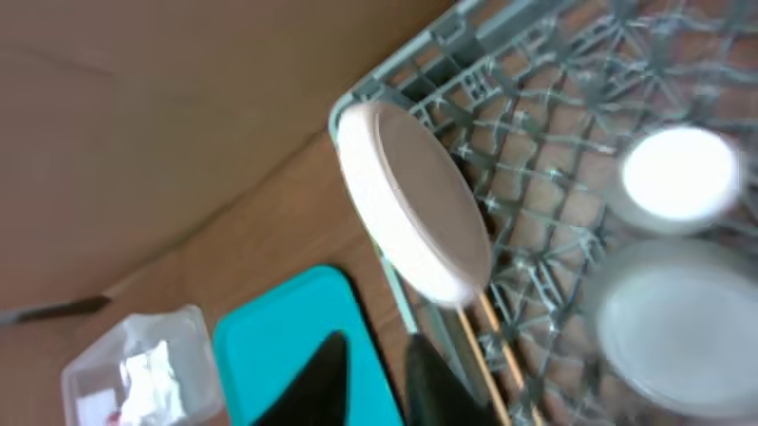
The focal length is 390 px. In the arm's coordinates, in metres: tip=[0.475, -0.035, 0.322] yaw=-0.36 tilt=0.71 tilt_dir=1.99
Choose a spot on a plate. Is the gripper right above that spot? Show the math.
Plate: at (413, 202)
Spot straight below the gripper: (548, 265)
Gap right in the picture ≈ -0.059 m
Gap up in the picture ≈ 0.049 m
Picture right, in the arm's axes = (cos(yaw), sin(yaw)) = (cos(-0.36), sin(-0.36)) = (0.936, -0.352)
Picture up, in the arm's axes = (-sin(yaw), cos(yaw)) = (0.352, 0.936)
Move = gap right × picture right + gap up × picture up = -0.059 × (0.936, -0.352) + 0.049 × (0.352, 0.936) = (-0.038, 0.067) m
Goal = tip + move = (0.475, -0.035) + (-0.038, 0.067) = (0.437, 0.032) m
Distance to move = √((-0.038)² + 0.067²) = 0.077 m
Lined up (within 0.02 m)? 0.077 ≥ 0.02, so no
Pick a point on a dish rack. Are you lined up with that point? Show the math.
Dish rack: at (534, 107)
Spot straight below the gripper: (548, 265)
Gap right in the picture ≈ -0.011 m
Gap up in the picture ≈ 0.156 m
Picture right, in the arm's axes = (cos(yaw), sin(yaw)) = (cos(-0.36), sin(-0.36)) = (0.936, -0.352)
Picture up, in the arm's axes = (-sin(yaw), cos(yaw)) = (0.352, 0.936)
Move = gap right × picture right + gap up × picture up = -0.011 × (0.936, -0.352) + 0.156 × (0.352, 0.936) = (0.045, 0.150) m
Goal = tip + move = (0.475, -0.035) + (0.045, 0.150) = (0.520, 0.115) m
Distance to move = √(0.045² + 0.150²) = 0.157 m
Lined up (within 0.02 m)? 0.157 ≥ 0.02, so no
